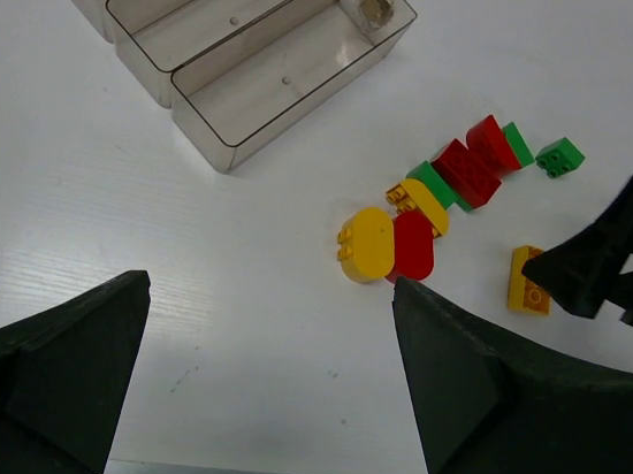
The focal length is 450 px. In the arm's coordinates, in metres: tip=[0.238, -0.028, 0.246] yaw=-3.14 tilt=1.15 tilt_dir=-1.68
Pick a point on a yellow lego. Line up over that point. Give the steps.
Yellow lego: at (367, 235)
Going straight down, the gripper lands at: (208, 324)
Gap right in the image ≈ 0.129 m
Gap up in the image ≈ 0.076 m
Image right, in the arm's axes = (cos(yaw), sin(yaw)) = (cos(-3.14), sin(-3.14)) = (-1.000, -0.002)
Image up, in the arm's axes = (-sin(yaw), cos(yaw)) = (0.002, -1.000)
Move = gap right · image right + gap up · image up = 0.129 · (-1.000, -0.002) + 0.076 · (0.002, -1.000) = (-0.129, -0.076) m
New position = tip + move = (0.238, -0.028) + (-0.129, -0.076) = (0.109, -0.104) m
Length of the move = √((-0.129)² + (-0.076)²) = 0.150 m
Lined up before the move (within 0.02 m)? 0.150 ≥ 0.02, so no
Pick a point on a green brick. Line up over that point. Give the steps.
Green brick: at (561, 158)
Going straight down, the gripper lands at: (208, 324)
Gap right in the image ≈ 0.352 m
Gap up in the image ≈ 0.175 m
Image right, in the arm's axes = (cos(yaw), sin(yaw)) = (cos(-3.14), sin(-3.14)) = (-1.000, -0.002)
Image up, in the arm's axes = (-sin(yaw), cos(yaw)) = (0.002, -1.000)
Move = gap right · image right + gap up · image up = 0.352 · (-1.000, -0.002) + 0.175 · (0.002, -1.000) = (-0.352, -0.176) m
New position = tip + move = (0.238, -0.028) + (-0.352, -0.176) = (-0.114, -0.204) m
Length of the move = √((-0.352)² + (-0.176)²) = 0.394 m
Lined up before the move (within 0.02 m)? 0.394 ≥ 0.02, so no
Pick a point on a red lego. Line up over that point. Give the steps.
Red lego: at (474, 183)
Going straight down, the gripper lands at: (208, 324)
Gap right in the image ≈ 0.241 m
Gap up in the image ≈ 0.135 m
Image right, in the arm's axes = (cos(yaw), sin(yaw)) = (cos(-3.14), sin(-3.14)) = (-1.000, -0.002)
Image up, in the arm's axes = (-sin(yaw), cos(yaw)) = (0.002, -1.000)
Move = gap right · image right + gap up · image up = 0.241 · (-1.000, -0.002) + 0.135 · (0.002, -1.000) = (-0.241, -0.135) m
New position = tip + move = (0.238, -0.028) + (-0.241, -0.135) = (-0.003, -0.163) m
Length of the move = √((-0.241)² + (-0.135)²) = 0.276 m
Lined up before the move (within 0.02 m)? 0.276 ≥ 0.02, so no
